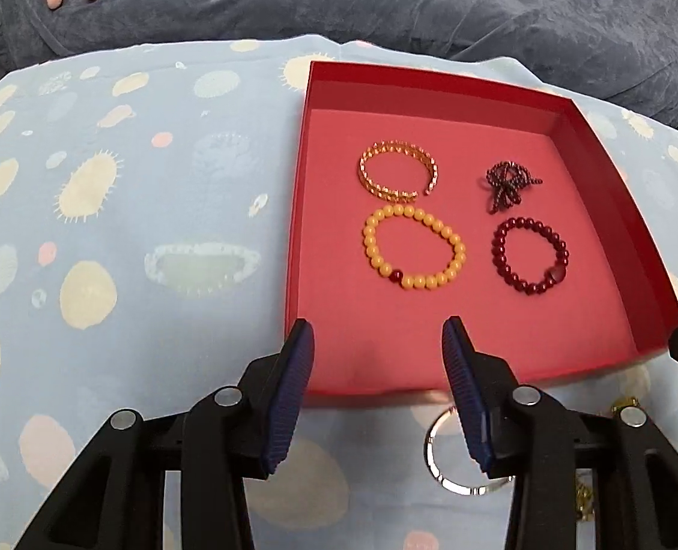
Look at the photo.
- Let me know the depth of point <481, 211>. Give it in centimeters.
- roughly 25.2 cm
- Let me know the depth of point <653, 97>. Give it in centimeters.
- roughly 69.4 cm
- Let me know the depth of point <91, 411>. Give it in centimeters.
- roughly 16.6 cm
